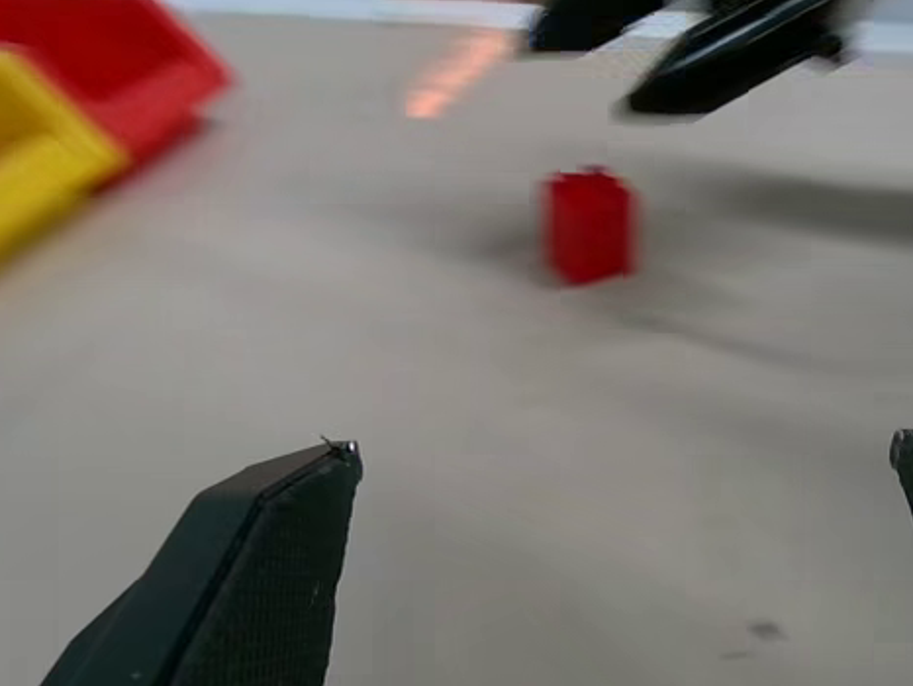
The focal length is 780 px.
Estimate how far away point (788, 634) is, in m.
0.173
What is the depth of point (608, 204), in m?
0.311
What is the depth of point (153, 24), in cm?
45.4
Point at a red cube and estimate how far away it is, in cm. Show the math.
Position in the image: (588, 202)
Opposite edges: (589, 169), (589, 283)
Size in the image = 283 - 169 = 114 px
Actual size ≈ 4.6 cm
Depth = focal length · actual size / size in the image = 780 · 4.6 / 114 = 31.5 cm
